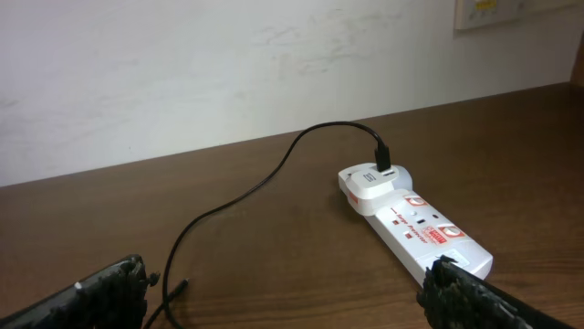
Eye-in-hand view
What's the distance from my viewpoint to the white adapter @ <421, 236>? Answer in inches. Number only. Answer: 11.3
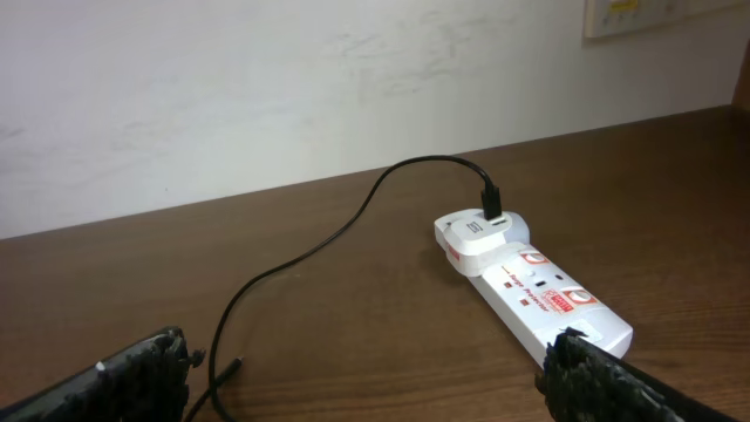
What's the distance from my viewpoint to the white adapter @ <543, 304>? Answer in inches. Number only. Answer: 11.2
